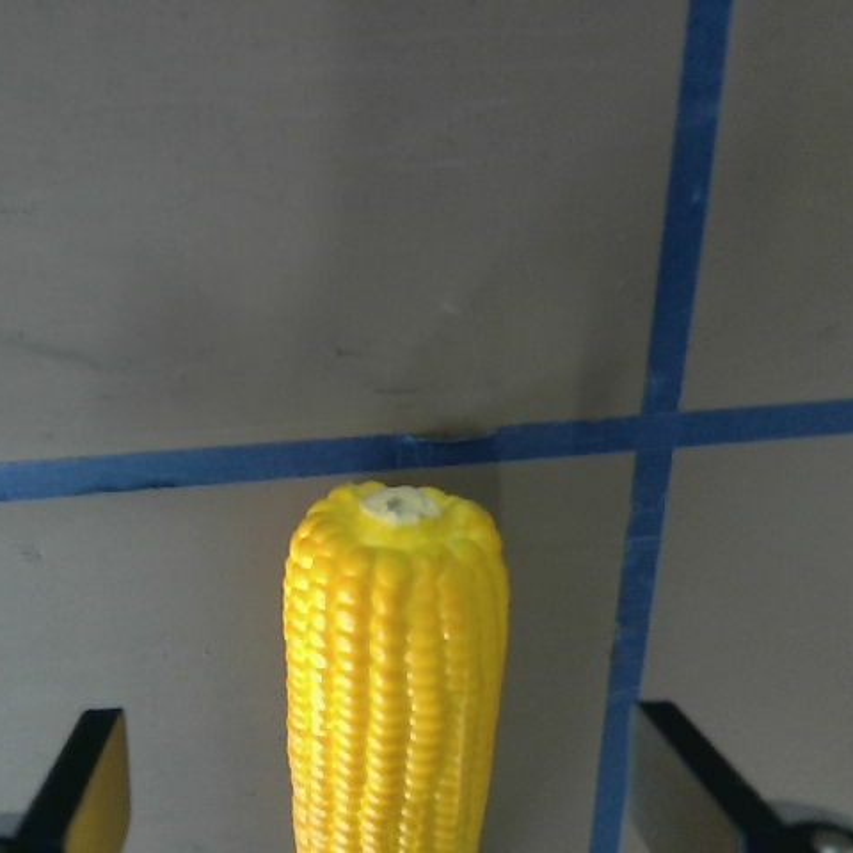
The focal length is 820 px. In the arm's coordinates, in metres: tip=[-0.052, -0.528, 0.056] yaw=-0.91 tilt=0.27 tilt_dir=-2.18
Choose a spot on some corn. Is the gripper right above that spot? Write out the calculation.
Corn: pixel (395, 676)
Going straight down, the gripper lands at: (361, 683)
Error right in the picture ≈ 0.007 m
Error up in the picture ≈ 0.002 m
Picture right, in the arm's axes = (cos(yaw), sin(yaw)) = (cos(-0.91), sin(-0.91)) = (0.614, -0.790)
Picture up, in the arm's axes = (-sin(yaw), cos(yaw)) = (0.790, 0.614)
Move = error right × picture right + error up × picture up = 0.007 × (0.614, -0.790) + 0.002 × (0.790, 0.614) = (0.006, -0.004) m
New position = tip + move = (-0.052, -0.528) + (0.006, -0.004) = (-0.046, -0.532) m
Distance to move = √(0.006² + (-0.004)²) = 0.007 m
Lined up (within 0.02 m)? 0.007 < 0.02, so yes
